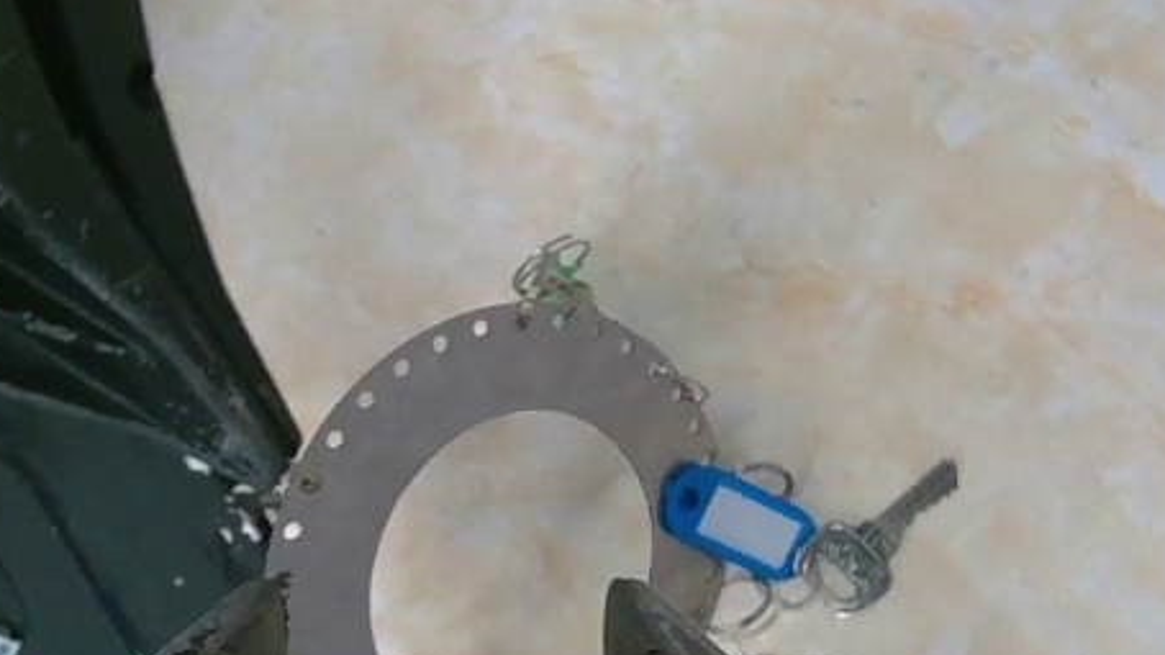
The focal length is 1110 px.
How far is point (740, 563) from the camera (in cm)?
30.5
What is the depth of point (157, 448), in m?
0.401
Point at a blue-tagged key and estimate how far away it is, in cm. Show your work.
Pixel: (719, 515)
Endpoints: (666, 486), (799, 552)
Span in pixels = sqrt((799 - 666)^2 + (552 - 486)^2) = 148 px
True span: about 4.1 cm
Depth = focal length * true span / span in pixels = 1110 * 4.1 / 148 = 30.8 cm
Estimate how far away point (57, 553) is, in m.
0.401
